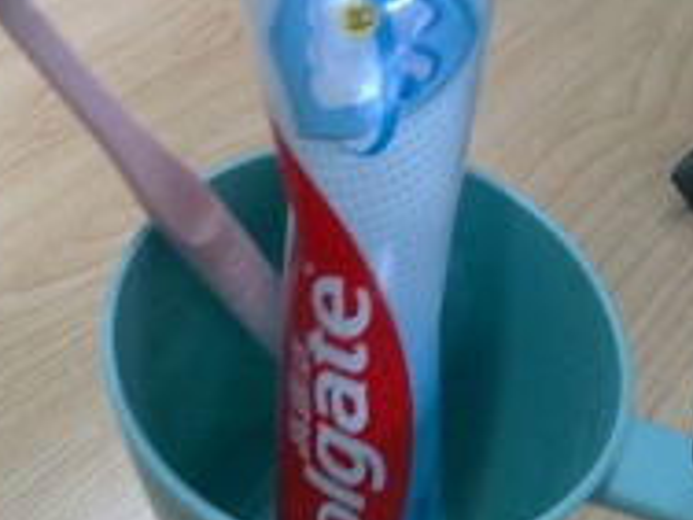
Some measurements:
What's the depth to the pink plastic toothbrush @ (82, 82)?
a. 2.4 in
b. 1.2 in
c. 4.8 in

c. 4.8 in

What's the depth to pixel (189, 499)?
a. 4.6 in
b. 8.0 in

a. 4.6 in

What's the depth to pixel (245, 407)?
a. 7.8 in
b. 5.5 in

a. 7.8 in

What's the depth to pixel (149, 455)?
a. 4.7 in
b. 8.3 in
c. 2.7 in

a. 4.7 in

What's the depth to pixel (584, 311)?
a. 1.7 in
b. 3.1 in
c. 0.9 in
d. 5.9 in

d. 5.9 in

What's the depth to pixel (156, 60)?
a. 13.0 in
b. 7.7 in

a. 13.0 in

